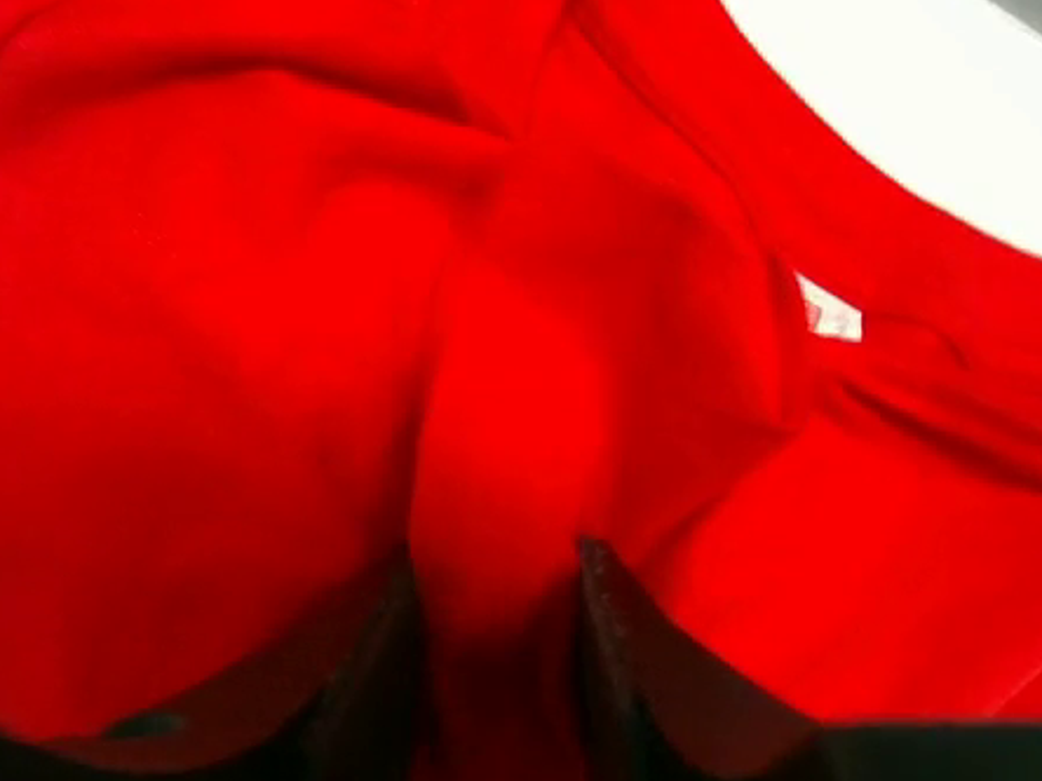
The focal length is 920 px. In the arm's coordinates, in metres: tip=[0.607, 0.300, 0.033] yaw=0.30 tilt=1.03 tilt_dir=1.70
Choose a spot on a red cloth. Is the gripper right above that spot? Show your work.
Red cloth: at (264, 235)
Where the gripper would land: (503, 561)
Error right in the image: about -0.040 m
Error up in the image: about 0.050 m
Image right, in the arm's axes = (cos(yaw), sin(yaw)) = (cos(0.30), sin(0.30)) = (0.955, 0.296)
Image up, in the arm's axes = (-sin(yaw), cos(yaw)) = (-0.296, 0.955)
Move = error right * image right + error up * image up = -0.040 * (0.955, 0.296) + 0.050 * (-0.296, 0.955) = (-0.053, 0.036) m
Target = tip + move = (0.607, 0.300) + (-0.053, 0.036) = (0.554, 0.336) m
Length of the move = sqrt((-0.053)^2 + 0.036^2) = 0.064 m
Lined up (within 0.02 m)? 0.064 >= 0.02, so no
